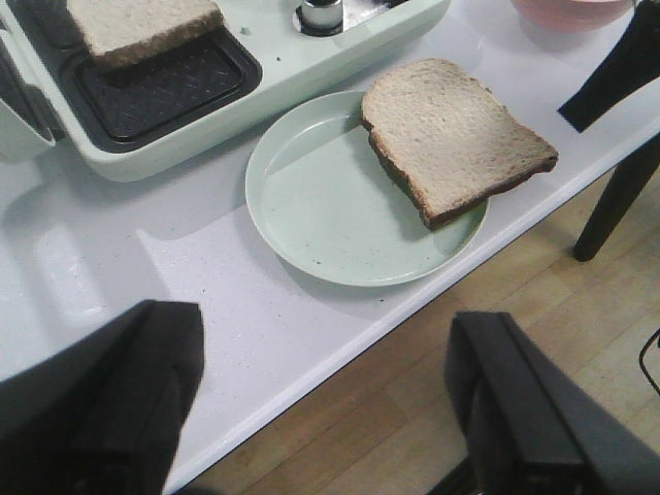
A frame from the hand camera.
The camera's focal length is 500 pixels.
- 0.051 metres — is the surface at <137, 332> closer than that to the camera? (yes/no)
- No.
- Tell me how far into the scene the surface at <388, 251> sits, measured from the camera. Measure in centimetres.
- Looks like 36.9 centimetres.
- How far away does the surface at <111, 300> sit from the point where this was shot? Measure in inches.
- Close to 14.1 inches.
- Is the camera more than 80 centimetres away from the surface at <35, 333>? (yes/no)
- No.
